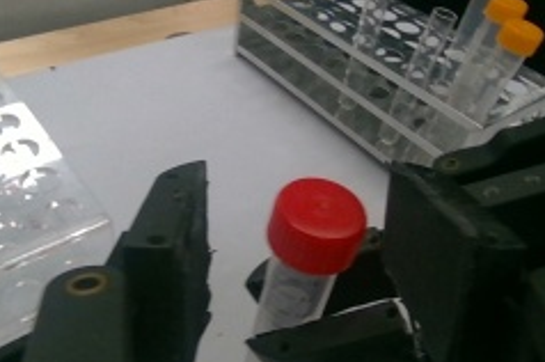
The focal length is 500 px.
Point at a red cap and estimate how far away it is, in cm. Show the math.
Pixel: (317, 225)
Edge pixels: (274, 212), (361, 241)
Size in the image = √((361 − 274)² + (241 − 212)²) = 92 px
Real size ≈ 1.9 cm
Depth = focal length × real size / size in the image = 500 × 1.9 / 92 = 10.3 cm
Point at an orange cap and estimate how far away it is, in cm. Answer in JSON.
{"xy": [520, 35], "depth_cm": 26.1}
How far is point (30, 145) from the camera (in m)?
0.237
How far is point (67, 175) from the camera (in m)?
0.225
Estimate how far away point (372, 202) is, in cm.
33.9
